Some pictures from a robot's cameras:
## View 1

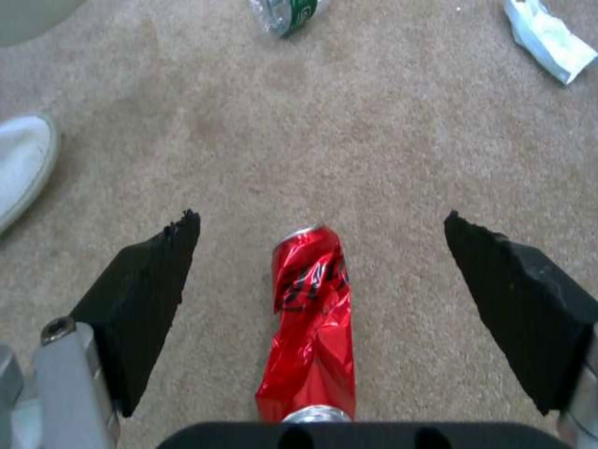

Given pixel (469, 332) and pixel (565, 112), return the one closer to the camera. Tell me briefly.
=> Of pixel (469, 332) and pixel (565, 112), the lower depth value goes to pixel (469, 332).
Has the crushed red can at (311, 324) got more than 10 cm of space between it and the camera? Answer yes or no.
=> Yes.
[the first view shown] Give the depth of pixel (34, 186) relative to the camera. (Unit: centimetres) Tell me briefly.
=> Measured from the camera, pixel (34, 186) is 30.5 cm away.
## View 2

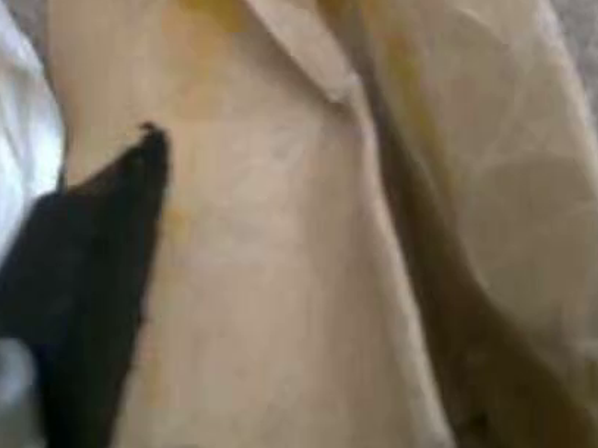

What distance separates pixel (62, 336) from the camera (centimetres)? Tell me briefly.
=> The camera sees pixel (62, 336) at a depth of 8.2 cm.
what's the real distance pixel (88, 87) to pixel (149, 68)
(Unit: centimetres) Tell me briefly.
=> The distance of pixel (88, 87) from pixel (149, 68) is about 1.5 cm.
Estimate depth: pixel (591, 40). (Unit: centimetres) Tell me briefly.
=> From the viewpoint of this photo, pixel (591, 40) is 20.9 cm away.
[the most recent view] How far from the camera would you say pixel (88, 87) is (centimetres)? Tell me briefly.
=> Pixel (88, 87) appears at a camera distance of 15.1 cm.
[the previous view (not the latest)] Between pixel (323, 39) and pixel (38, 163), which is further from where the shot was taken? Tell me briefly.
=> Of the pair pixel (38, 163) and pixel (323, 39), the one farther out is pixel (323, 39).
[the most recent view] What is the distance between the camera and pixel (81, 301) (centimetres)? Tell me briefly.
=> Pixel (81, 301) sits 8.8 cm from the camera.
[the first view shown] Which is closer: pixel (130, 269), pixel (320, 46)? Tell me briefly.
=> Of pixel (320, 46) and pixel (130, 269), the one nearer the lens is pixel (130, 269).
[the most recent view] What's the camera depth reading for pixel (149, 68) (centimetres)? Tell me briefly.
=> The distance from the camera to pixel (149, 68) is 14.6 cm.
